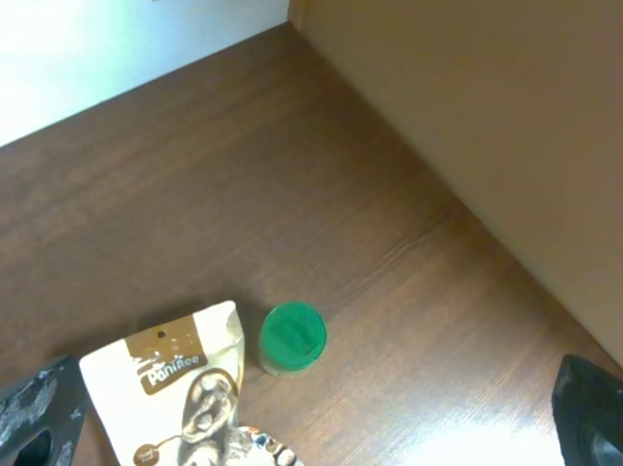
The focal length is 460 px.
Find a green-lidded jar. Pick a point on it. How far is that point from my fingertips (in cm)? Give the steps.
Where the fingertips would meet: at (321, 379), depth ~ 9.5 cm
Green-lidded jar: at (294, 328), depth ~ 45.3 cm
Ahead = object depth - fingertip depth = 45.3 - 9.5 = 35.8 cm
Right of the fingertips ~ -2.9 cm
Down from the fingertips ~ 8.0 cm
Total distance = sqrt(ahead**2 + right**2 + down**2) = sqrt(35.8**2 + (-2.9)**2 + 8.0**2) = 36.8 cm
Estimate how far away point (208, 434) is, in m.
0.44
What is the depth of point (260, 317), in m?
0.53
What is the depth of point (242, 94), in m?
0.68
